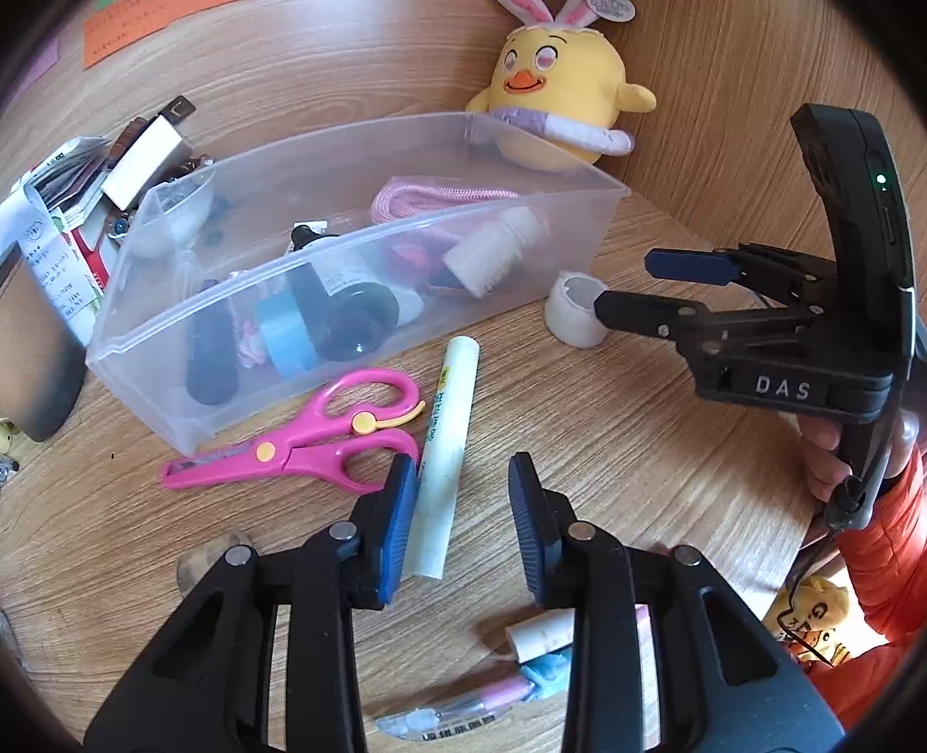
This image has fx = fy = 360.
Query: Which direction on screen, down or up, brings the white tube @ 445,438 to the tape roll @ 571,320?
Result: up
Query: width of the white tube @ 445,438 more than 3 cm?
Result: no
